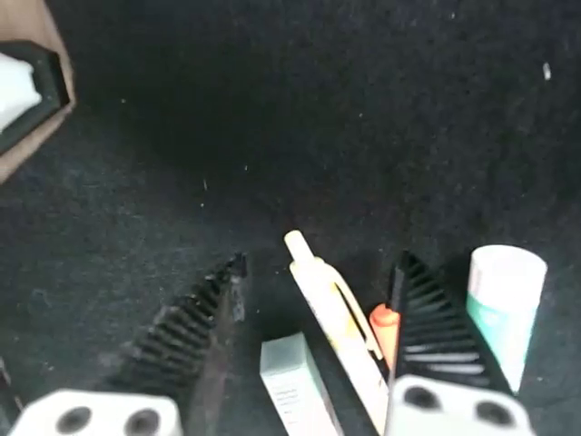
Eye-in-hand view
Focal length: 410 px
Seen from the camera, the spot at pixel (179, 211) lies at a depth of 13.0 centimetres.
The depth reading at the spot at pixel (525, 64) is 11.7 centimetres.
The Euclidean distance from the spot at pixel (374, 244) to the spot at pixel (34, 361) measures 12.8 centimetres.
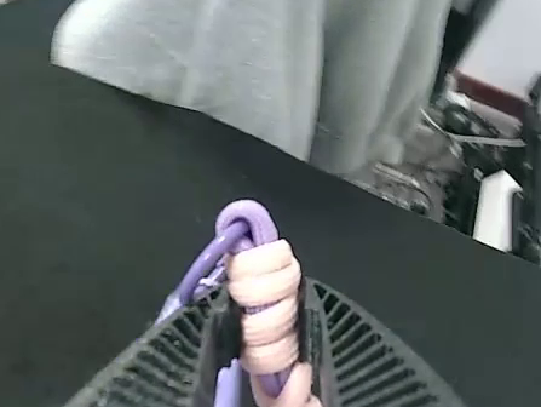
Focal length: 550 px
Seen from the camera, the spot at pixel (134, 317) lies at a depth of 37.4 centimetres.
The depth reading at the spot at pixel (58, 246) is 39.5 centimetres.
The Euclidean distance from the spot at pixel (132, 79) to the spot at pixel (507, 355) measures 39.2 centimetres.
